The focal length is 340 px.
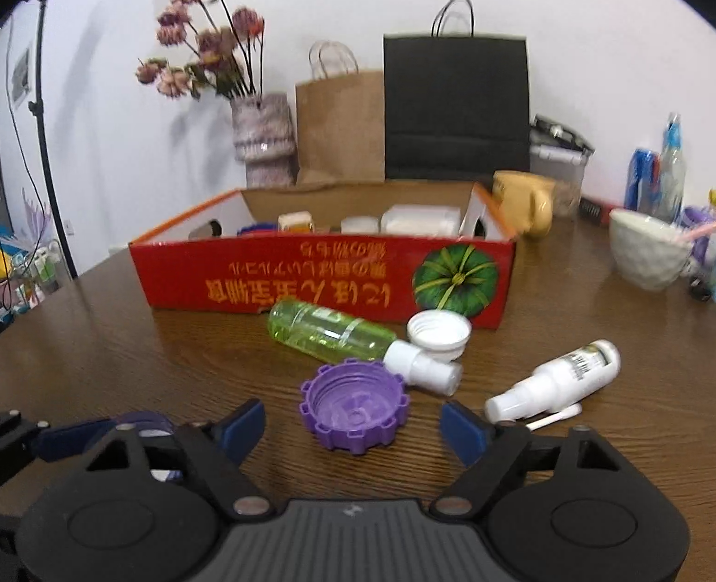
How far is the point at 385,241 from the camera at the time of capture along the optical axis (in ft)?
0.73

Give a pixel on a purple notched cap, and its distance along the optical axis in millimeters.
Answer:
(354, 411), 151 millimeters

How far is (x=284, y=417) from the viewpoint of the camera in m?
0.18

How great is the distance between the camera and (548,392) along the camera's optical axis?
5.97 inches

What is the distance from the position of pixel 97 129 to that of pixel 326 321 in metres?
1.33

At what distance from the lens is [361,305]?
25.0 centimetres

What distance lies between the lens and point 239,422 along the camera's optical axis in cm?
10.4

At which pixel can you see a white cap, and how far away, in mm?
(439, 335), 212 mm

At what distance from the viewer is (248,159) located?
657 millimetres

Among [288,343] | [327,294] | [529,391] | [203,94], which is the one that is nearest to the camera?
[529,391]

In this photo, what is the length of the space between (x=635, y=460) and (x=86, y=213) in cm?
170.9

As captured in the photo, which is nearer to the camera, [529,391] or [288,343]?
[529,391]

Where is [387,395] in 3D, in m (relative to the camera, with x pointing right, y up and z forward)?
(0.014, -0.048, 0.153)

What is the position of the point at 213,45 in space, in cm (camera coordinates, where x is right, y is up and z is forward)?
(-26.0, 46.1, 47.3)

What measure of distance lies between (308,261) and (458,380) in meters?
0.13

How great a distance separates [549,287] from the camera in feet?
0.98

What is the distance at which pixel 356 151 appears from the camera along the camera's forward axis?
626 millimetres

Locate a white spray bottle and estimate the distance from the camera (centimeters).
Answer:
(562, 383), 15.2 centimeters

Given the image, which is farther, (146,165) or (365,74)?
(146,165)

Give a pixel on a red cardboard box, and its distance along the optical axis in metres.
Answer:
[307, 277], 0.246 metres

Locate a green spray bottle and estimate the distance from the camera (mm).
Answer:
(326, 332), 203 mm

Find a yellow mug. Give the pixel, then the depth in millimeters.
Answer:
[525, 205], 420 millimeters

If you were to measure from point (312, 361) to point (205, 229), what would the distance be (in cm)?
25.0
